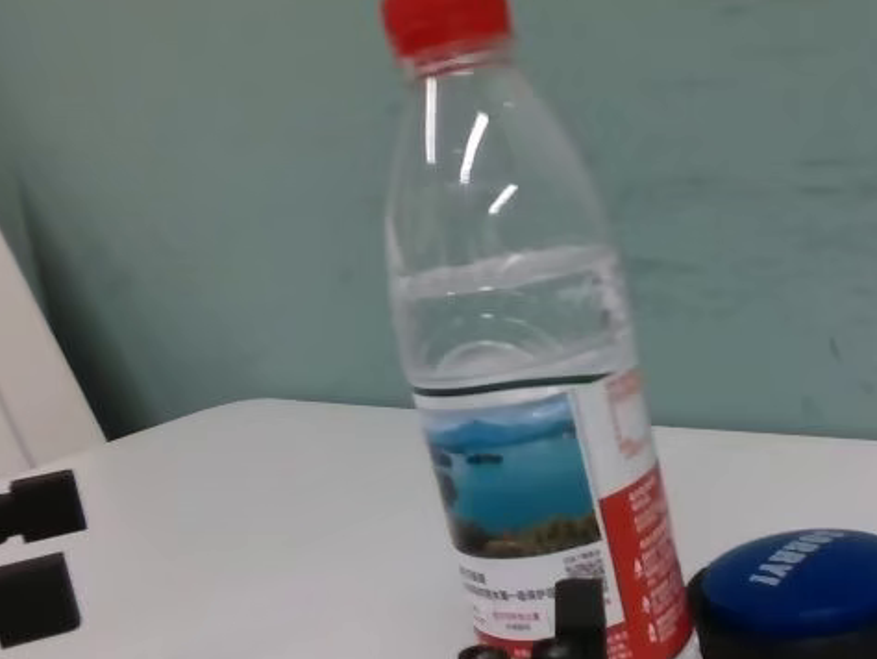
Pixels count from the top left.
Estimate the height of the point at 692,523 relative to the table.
0 millimeters
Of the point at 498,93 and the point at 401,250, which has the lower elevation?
the point at 401,250
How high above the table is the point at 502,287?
151 millimeters
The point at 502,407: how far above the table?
123 millimeters
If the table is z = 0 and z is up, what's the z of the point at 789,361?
40 millimeters
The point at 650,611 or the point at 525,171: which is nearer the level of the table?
the point at 650,611
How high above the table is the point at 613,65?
205 millimeters
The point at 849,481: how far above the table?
0 millimeters
